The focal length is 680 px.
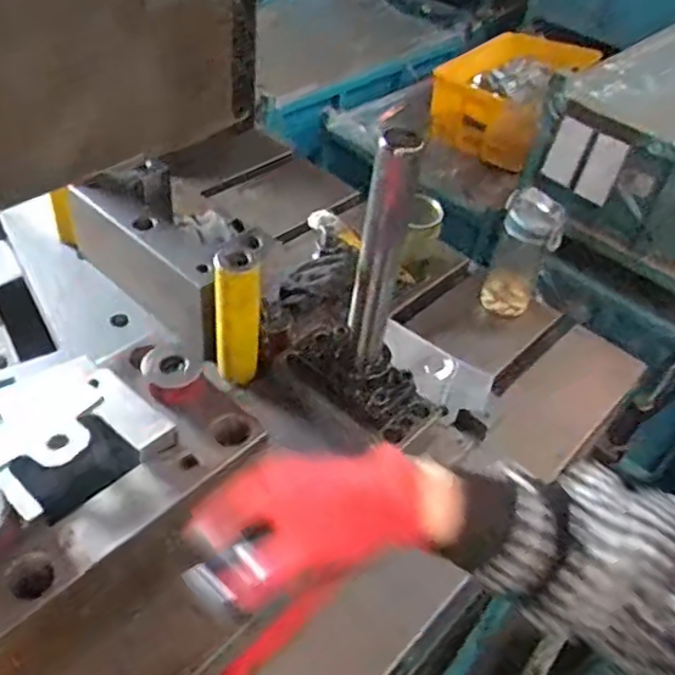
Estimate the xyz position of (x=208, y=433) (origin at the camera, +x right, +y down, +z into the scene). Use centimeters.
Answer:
(-9.5, 7.0, 49.7)

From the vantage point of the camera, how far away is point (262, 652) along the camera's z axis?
0.511 meters

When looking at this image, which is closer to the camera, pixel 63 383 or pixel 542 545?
pixel 542 545

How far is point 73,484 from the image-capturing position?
0.450m

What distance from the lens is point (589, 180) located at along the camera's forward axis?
68.70 inches

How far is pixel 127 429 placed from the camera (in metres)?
0.471

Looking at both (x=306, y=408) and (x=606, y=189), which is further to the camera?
(x=606, y=189)

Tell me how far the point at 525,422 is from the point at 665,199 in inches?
43.22

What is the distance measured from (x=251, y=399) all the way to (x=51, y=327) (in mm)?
239

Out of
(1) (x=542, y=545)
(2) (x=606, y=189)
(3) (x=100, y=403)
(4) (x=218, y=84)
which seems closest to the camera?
(4) (x=218, y=84)

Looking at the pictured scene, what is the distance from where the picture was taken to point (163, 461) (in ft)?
1.552

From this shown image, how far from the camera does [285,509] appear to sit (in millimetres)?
370

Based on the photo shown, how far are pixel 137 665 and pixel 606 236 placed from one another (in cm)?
162.4

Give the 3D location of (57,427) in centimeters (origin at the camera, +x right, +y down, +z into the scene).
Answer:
(-19.5, 6.3, 47.2)

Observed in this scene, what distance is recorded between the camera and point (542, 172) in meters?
1.883

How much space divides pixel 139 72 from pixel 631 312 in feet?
6.151

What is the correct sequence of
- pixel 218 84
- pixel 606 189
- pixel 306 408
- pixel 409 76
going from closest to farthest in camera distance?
pixel 218 84
pixel 306 408
pixel 606 189
pixel 409 76

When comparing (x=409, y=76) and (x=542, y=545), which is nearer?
(x=542, y=545)

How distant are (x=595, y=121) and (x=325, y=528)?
1.557 meters

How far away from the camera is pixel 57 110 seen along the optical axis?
21.7 centimetres

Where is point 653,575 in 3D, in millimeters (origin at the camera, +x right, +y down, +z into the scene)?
(170, 128, 363)

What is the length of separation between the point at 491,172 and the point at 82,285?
1.729 metres

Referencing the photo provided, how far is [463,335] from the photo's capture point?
101.4cm
